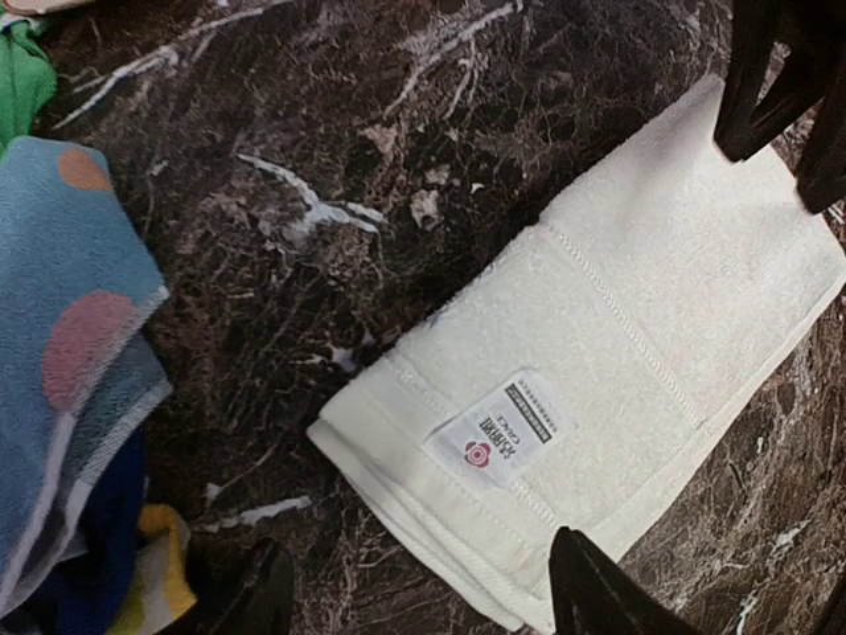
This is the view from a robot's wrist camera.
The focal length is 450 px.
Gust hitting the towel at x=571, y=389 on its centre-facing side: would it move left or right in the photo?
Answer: right
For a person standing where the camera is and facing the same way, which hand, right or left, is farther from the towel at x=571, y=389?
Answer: left
